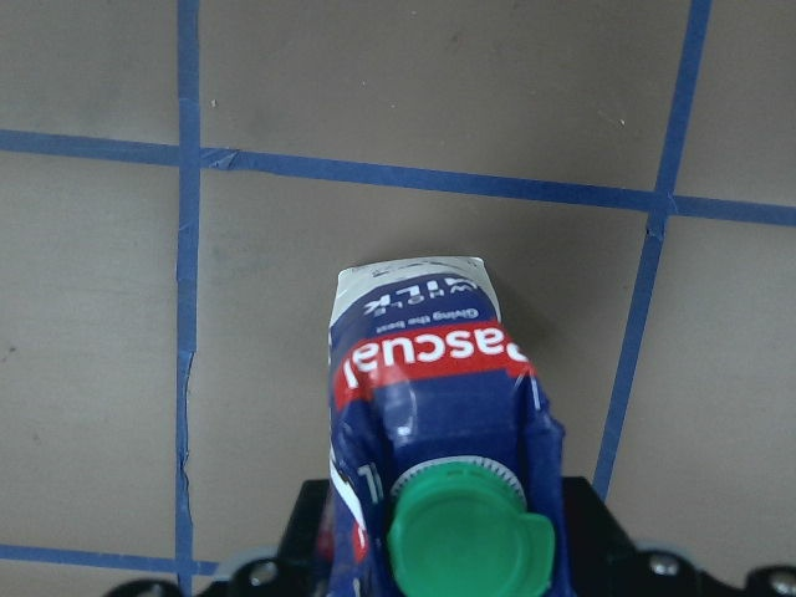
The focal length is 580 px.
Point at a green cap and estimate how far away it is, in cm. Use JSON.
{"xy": [463, 540], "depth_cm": 11.9}
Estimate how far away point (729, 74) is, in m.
0.27
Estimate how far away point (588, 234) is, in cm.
29.1
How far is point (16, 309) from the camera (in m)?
0.30
